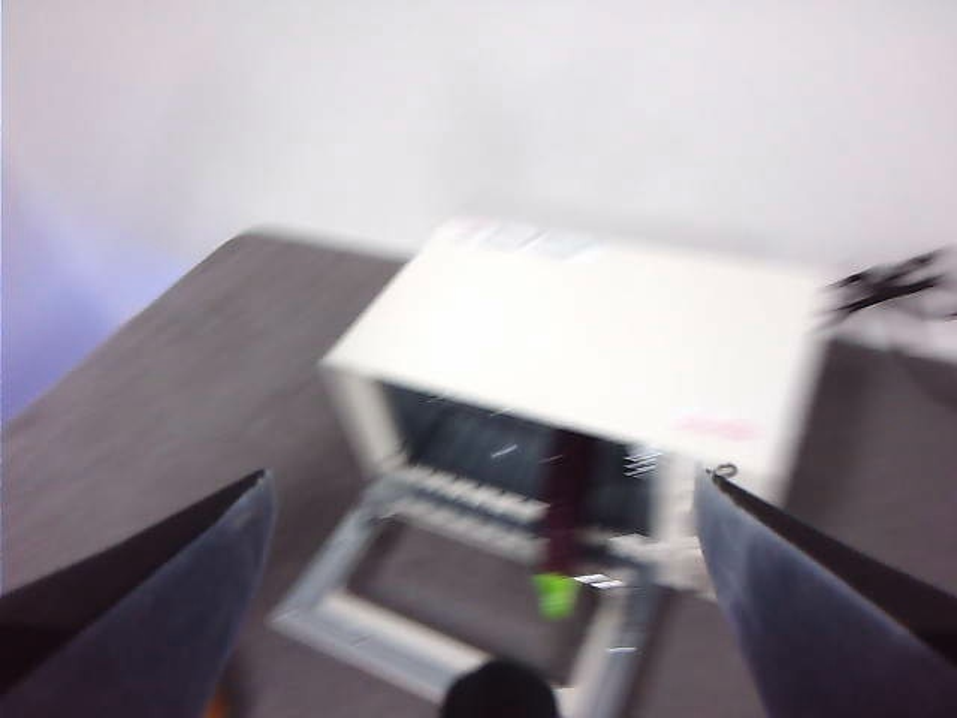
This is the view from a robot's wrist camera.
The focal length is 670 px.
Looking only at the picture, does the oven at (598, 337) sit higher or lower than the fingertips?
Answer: higher
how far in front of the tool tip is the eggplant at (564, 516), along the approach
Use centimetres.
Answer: about 34.7 cm
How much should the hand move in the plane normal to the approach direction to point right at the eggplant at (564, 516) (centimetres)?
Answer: right: 5.8 cm; down: 24.0 cm
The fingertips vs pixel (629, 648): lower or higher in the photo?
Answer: higher
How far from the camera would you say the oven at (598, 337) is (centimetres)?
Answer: about 53.6 cm
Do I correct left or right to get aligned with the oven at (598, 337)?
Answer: right
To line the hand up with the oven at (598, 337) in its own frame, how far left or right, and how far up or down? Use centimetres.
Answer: right: 8.6 cm; down: 10.8 cm
